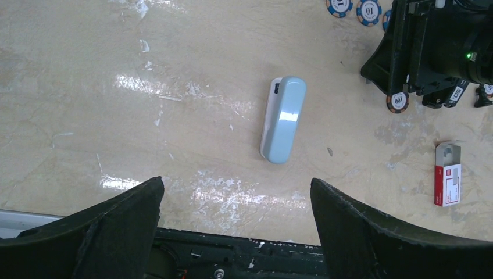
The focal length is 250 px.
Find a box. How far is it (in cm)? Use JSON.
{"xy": [447, 167], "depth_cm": 39.6}
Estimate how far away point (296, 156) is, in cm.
34.7
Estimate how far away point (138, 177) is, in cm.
29.9
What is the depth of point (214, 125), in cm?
31.4
